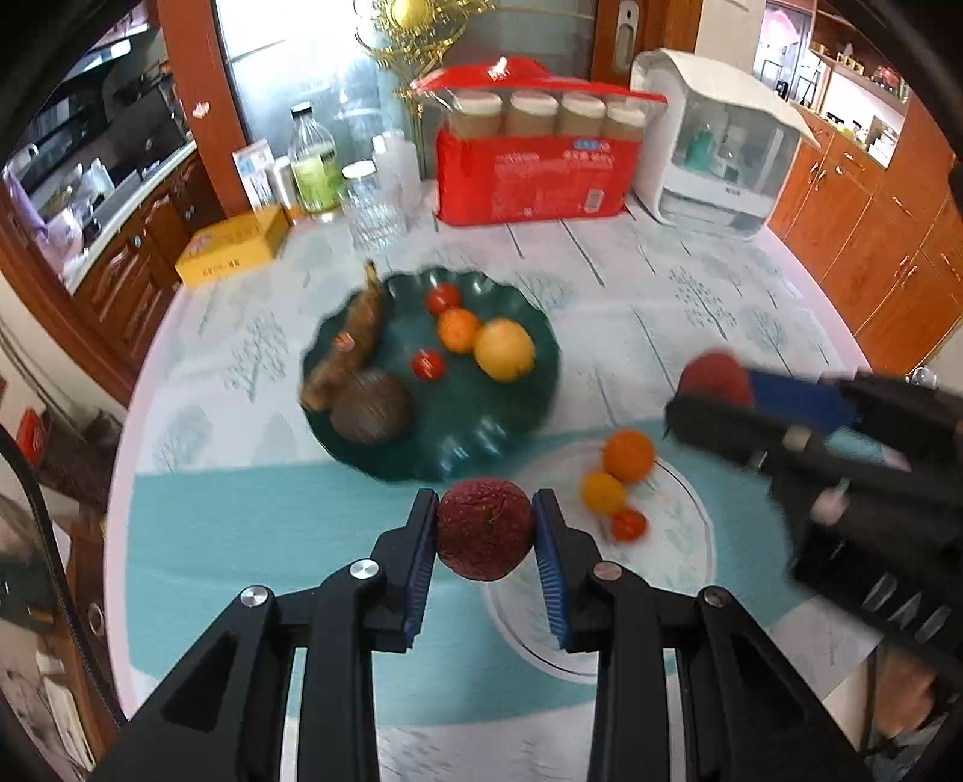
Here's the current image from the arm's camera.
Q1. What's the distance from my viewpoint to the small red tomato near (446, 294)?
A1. About 14.2 inches

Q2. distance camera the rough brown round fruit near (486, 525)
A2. About 4.0 inches

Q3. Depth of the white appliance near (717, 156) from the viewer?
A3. About 14.7 inches

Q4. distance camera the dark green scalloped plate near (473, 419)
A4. About 12.5 inches

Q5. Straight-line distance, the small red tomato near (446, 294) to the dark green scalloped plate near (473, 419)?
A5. About 5.3 inches

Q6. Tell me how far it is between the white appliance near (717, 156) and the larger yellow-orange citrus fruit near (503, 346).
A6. About 18.7 inches

